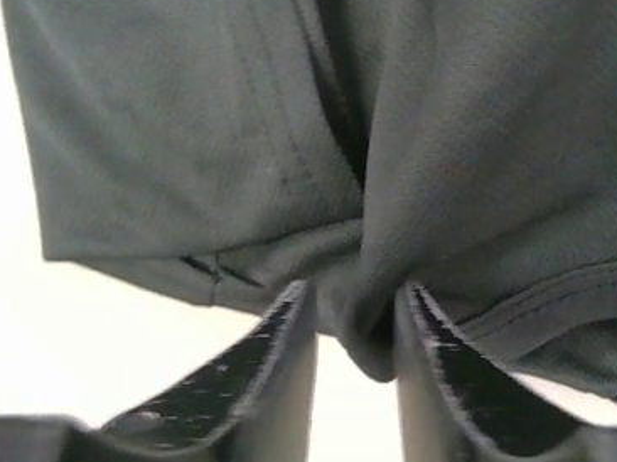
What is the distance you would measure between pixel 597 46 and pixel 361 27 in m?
0.047

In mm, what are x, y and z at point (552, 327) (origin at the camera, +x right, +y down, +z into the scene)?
(56, 22, 149)

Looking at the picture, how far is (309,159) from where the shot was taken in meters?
0.148

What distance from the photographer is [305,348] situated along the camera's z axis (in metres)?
0.128

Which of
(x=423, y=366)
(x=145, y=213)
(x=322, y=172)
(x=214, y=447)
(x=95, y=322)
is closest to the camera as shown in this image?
(x=214, y=447)

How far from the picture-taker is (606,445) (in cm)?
3.4

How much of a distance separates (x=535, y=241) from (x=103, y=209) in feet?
0.359

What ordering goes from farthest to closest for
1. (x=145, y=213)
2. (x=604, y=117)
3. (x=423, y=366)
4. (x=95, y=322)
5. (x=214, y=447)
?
1. (x=95, y=322)
2. (x=145, y=213)
3. (x=604, y=117)
4. (x=423, y=366)
5. (x=214, y=447)

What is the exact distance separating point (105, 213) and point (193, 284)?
29 millimetres

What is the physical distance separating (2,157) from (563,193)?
0.151m

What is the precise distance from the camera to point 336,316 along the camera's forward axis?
0.162m

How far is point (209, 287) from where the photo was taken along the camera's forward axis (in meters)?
0.181

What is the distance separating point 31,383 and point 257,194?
0.401 feet

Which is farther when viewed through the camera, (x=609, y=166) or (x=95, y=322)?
(x=95, y=322)

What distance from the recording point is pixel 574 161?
0.437ft

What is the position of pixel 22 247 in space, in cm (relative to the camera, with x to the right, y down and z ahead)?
(-8.4, 0.5, 20.4)

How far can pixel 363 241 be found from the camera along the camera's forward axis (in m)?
0.147

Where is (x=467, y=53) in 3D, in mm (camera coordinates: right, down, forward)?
(29, -33, 119)

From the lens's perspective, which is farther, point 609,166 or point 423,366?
point 609,166

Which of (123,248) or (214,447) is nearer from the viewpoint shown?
(214,447)

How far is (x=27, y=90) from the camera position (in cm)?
17.0

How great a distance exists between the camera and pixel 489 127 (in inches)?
4.87

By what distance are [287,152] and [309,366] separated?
4.7 cm
